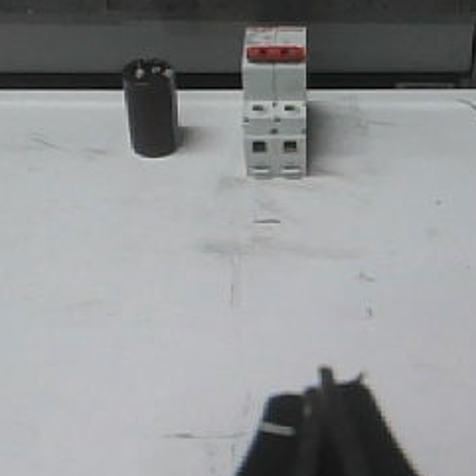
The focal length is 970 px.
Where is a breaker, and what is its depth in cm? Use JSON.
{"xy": [275, 52], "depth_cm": 52.5}
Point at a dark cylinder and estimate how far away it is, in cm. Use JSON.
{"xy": [147, 78], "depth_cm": 54.4}
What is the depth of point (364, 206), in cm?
53.5
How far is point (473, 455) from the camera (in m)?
0.40
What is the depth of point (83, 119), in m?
0.60
